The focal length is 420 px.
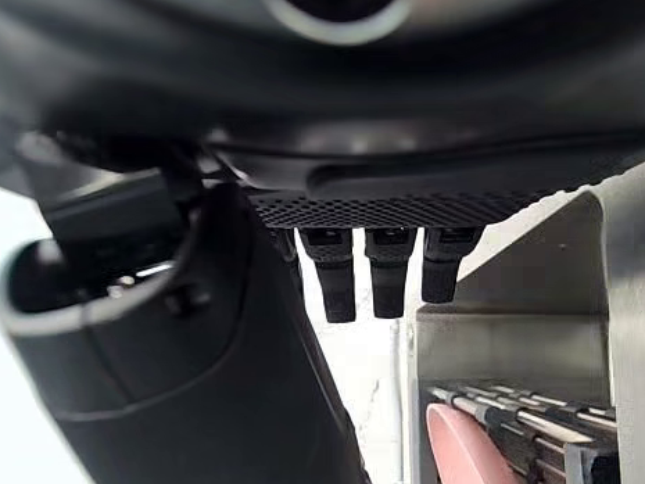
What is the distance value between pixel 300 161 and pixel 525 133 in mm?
31

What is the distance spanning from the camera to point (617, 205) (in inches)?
4.23

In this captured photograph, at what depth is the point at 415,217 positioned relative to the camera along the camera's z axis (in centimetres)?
9.5

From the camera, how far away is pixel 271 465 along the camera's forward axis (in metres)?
0.059

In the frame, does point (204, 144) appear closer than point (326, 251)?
Yes

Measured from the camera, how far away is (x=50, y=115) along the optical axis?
0.056m

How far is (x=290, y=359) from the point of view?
60 millimetres

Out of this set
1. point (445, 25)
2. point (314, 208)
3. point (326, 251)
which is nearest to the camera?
point (445, 25)

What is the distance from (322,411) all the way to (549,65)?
0.056 meters

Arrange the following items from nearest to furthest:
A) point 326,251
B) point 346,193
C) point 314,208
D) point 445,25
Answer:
point 445,25 < point 346,193 < point 314,208 < point 326,251

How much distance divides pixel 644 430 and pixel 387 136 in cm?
10.2

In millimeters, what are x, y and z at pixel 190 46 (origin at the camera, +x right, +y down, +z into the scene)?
(-14, -20, 48)

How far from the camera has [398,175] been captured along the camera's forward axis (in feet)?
0.206

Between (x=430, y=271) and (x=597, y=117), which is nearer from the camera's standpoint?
(x=597, y=117)

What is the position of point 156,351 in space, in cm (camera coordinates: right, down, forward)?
(-1.9, 1.3, 4.9)

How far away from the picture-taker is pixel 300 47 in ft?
0.156

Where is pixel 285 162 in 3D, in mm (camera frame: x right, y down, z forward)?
(-5, -11, 61)

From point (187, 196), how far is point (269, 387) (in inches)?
1.09

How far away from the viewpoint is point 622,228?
0.105 metres

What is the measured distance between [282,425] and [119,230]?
0.034 meters

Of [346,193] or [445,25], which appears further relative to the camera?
[346,193]

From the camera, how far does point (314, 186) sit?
0.217 ft
